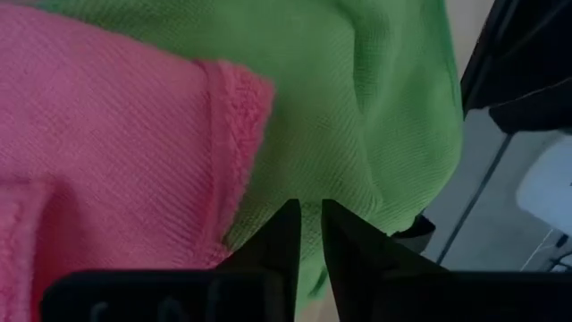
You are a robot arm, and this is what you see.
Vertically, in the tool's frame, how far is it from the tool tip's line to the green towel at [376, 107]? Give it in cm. Up by 3.2 cm.
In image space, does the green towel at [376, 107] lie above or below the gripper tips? Above.
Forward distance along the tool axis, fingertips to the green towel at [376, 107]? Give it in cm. 5.3 cm.
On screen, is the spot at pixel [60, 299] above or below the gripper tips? Below.
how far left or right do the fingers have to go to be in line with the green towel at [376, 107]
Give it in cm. Right by 3.5 cm.
